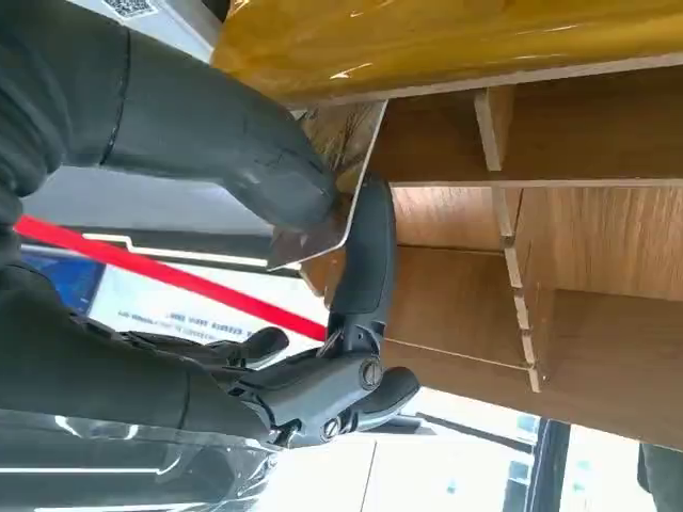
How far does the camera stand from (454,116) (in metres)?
0.132

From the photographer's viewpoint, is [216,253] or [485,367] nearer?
[485,367]

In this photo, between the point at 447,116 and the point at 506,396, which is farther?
the point at 506,396

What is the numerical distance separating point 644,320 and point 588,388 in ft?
0.131

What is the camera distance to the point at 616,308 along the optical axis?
217 millimetres

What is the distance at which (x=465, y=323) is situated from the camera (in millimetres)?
235

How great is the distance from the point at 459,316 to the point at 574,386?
0.061m

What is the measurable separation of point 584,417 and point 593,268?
68 mm

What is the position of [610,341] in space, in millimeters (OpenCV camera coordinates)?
(125, 40, 213)

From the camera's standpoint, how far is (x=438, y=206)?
8.98 inches

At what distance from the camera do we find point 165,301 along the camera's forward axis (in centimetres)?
429.9

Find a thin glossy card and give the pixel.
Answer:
[344,184]

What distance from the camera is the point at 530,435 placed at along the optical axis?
119.34 inches

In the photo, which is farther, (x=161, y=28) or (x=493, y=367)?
(x=493, y=367)

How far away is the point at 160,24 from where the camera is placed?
7.13 inches

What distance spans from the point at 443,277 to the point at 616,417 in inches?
3.98

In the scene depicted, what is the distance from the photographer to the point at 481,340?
227 mm

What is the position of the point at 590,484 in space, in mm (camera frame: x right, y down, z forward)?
(1580, 1453, 2900)
